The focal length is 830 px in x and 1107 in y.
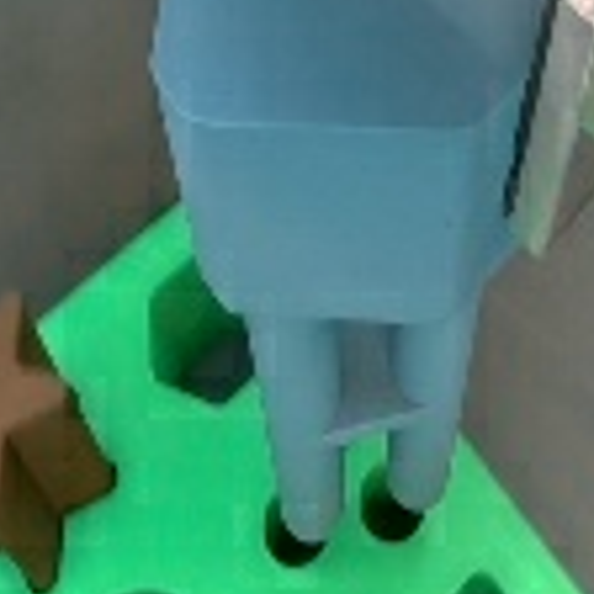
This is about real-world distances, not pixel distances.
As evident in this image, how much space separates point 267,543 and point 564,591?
0.318ft

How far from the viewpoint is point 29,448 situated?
0.825 feet

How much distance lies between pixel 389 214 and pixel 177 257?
0.193 m

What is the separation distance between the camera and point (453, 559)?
0.265 metres

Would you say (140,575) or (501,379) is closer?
(140,575)

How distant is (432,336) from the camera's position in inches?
7.74

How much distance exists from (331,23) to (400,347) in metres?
0.088

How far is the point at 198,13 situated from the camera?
13.8 cm

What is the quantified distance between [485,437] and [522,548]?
0.237 ft

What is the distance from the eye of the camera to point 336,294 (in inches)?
6.24

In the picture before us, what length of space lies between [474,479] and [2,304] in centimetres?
15.5

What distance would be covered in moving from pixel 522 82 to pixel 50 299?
0.279m

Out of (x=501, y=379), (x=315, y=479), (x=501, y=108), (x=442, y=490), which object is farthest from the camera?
(x=501, y=379)

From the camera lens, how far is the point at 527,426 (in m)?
0.334

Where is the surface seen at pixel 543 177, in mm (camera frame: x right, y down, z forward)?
(41, -15, 134)

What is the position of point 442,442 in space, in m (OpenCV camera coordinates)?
(0.042, 0.031, 0.240)

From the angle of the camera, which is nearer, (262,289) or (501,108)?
(501,108)

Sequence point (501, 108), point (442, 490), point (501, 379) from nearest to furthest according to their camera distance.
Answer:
point (501, 108) → point (442, 490) → point (501, 379)

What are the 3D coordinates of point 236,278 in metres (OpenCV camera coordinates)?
(-0.011, -0.003, 0.158)

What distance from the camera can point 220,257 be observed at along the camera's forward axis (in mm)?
154

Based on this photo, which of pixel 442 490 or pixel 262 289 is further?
pixel 442 490

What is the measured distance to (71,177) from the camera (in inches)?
14.48

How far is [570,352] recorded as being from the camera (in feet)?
1.130
